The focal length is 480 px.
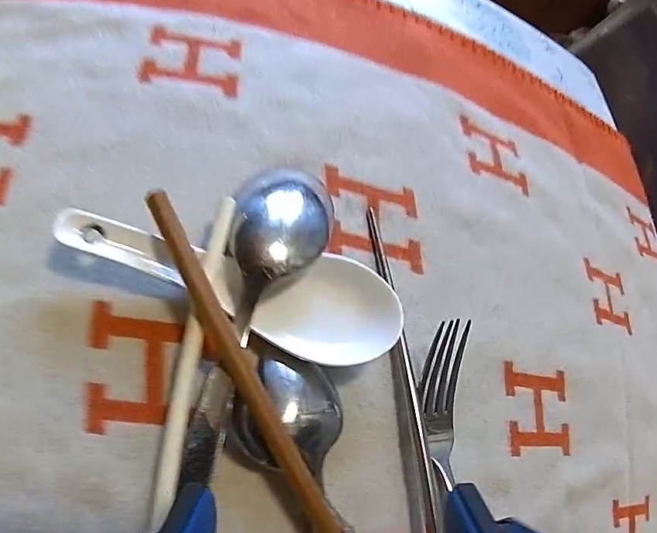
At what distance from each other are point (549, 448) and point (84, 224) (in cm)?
22.3

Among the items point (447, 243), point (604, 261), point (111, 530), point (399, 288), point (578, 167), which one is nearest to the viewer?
point (111, 530)

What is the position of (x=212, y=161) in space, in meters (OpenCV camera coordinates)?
(-0.046, -0.045, 0.188)

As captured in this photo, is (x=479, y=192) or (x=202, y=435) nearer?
(x=202, y=435)

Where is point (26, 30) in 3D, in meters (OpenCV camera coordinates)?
(-0.145, -0.128, 0.180)

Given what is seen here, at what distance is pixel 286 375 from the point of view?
0.514 ft

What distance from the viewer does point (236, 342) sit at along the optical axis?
144 millimetres

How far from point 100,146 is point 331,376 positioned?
0.425ft

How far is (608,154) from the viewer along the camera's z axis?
0.35m

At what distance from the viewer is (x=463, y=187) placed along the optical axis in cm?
24.2

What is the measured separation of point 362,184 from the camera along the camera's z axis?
8.42 inches

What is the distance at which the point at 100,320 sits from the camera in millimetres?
146

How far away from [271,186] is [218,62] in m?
0.08

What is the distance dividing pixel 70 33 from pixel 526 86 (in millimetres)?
304

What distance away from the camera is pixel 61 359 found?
5.34 inches

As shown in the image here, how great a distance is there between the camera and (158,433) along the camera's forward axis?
139 mm

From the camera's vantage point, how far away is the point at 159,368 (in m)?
0.15

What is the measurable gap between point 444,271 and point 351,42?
0.481 ft

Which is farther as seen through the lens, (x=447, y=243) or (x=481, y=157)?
(x=481, y=157)

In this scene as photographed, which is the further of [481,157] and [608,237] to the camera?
[608,237]

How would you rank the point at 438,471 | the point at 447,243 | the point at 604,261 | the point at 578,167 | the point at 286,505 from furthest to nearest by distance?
the point at 578,167, the point at 604,261, the point at 447,243, the point at 438,471, the point at 286,505

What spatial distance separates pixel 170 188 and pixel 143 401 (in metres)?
0.08

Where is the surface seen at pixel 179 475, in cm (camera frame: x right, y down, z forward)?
(-4.6, 6.2, 13.0)
